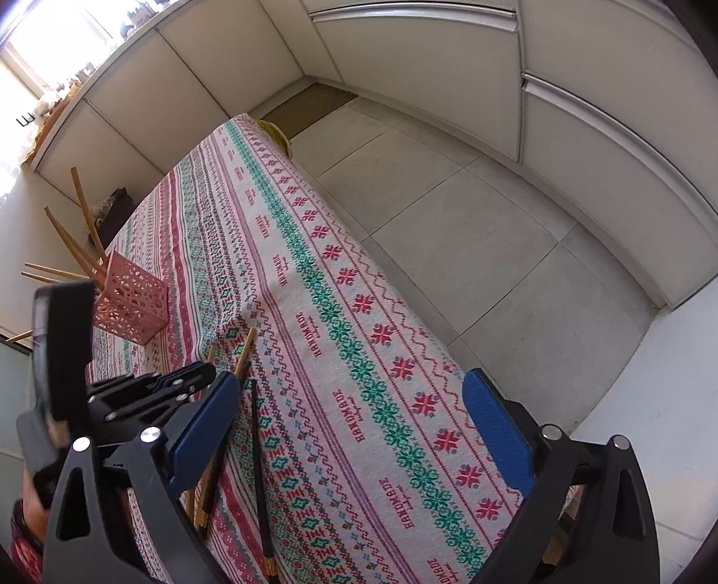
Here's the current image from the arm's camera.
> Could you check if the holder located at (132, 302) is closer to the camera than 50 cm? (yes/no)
yes
